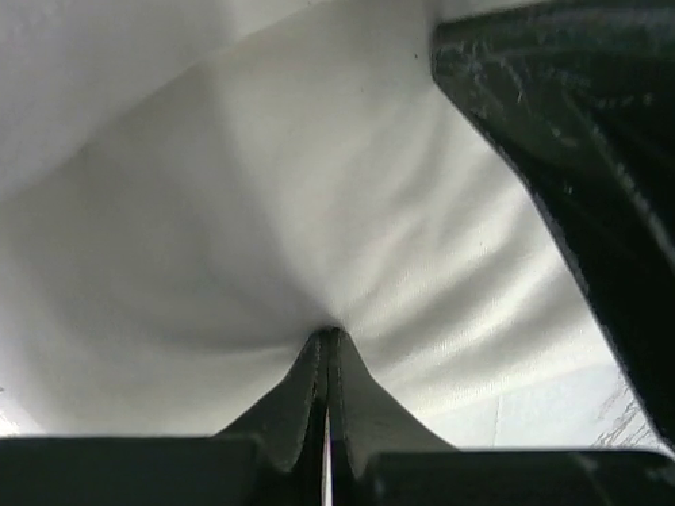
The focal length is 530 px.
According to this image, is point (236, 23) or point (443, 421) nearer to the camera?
point (236, 23)

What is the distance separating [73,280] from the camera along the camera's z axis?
0.370 feet

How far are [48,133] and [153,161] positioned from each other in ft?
0.061

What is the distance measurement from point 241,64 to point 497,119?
0.047 metres

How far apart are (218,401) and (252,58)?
92 mm

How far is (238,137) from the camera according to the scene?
105 millimetres

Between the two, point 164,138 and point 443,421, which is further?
point 443,421

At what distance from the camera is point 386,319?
0.146 metres

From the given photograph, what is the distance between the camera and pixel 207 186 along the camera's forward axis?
0.109 meters

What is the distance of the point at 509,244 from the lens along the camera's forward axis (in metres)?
0.139

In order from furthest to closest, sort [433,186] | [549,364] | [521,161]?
1. [549,364]
2. [433,186]
3. [521,161]

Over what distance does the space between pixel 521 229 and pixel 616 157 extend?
0.070 m

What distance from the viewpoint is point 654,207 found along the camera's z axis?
66 mm

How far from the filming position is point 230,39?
9.5cm

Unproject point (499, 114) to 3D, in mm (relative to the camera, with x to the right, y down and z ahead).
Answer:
(27, -23, 89)

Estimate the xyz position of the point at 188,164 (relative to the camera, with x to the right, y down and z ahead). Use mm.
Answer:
(-29, -17, 106)

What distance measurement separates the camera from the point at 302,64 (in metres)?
0.101

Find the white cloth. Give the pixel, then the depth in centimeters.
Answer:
[300,181], 11.5 centimeters
